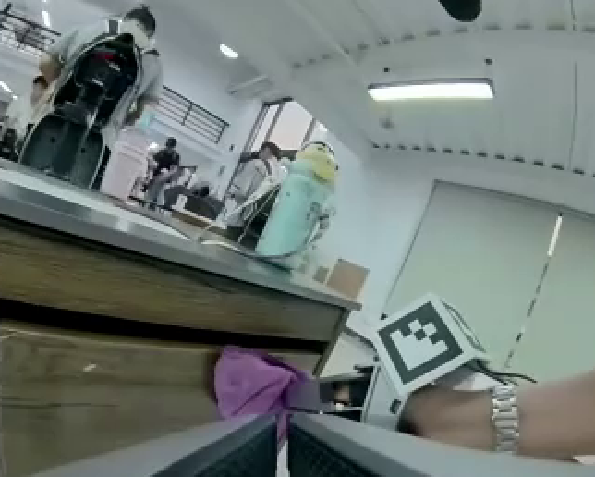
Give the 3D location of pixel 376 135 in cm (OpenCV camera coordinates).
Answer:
(117.3, -154.2, 409.6)

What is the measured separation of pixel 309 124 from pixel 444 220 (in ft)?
9.828

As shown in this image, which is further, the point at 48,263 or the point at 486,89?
the point at 486,89

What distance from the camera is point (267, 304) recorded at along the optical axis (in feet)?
0.912

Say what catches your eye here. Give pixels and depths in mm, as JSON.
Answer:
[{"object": "counter", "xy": [87, 219], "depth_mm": 157}, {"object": "cloth", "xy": [252, 381], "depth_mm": 254}]

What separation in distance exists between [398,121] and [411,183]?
0.940 metres

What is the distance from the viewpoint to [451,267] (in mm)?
3355

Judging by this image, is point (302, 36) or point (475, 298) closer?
point (302, 36)

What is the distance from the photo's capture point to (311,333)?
1.123 ft

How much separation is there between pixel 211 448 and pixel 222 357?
0.201 metres

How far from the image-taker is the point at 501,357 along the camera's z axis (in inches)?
105.39

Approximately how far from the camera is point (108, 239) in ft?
0.527

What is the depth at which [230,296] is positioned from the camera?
0.801 feet

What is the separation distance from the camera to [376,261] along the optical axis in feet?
12.963

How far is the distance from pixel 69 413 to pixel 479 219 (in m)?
4.079

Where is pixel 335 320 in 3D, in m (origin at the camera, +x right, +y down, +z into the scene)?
(0.053, 0.112, 0.371)

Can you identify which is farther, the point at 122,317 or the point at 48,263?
the point at 122,317

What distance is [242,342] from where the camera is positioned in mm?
277
